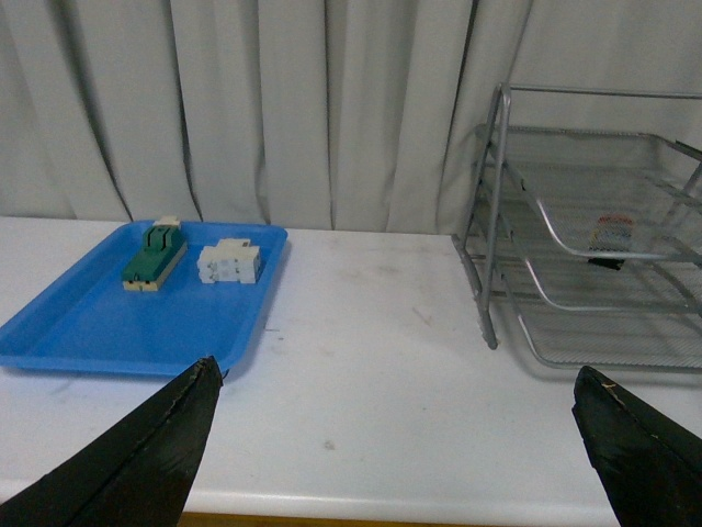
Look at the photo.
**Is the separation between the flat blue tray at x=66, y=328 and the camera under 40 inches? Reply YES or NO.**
YES

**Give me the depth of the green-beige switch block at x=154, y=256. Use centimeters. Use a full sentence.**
The z-distance from the camera to the green-beige switch block at x=154, y=256 is 60.1 centimeters.

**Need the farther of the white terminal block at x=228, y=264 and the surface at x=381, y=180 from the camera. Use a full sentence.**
Between the white terminal block at x=228, y=264 and the surface at x=381, y=180, the one lying at greater depth is the surface at x=381, y=180.

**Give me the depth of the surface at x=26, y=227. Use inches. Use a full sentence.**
The distance between the lens and the surface at x=26, y=227 is 29.0 inches.

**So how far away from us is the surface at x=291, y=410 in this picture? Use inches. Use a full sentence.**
The z-distance from the camera to the surface at x=291, y=410 is 16.5 inches.

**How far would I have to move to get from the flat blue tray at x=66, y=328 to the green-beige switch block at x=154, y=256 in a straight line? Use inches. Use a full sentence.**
A straight line from the flat blue tray at x=66, y=328 to the green-beige switch block at x=154, y=256 would be 5.6 inches long.

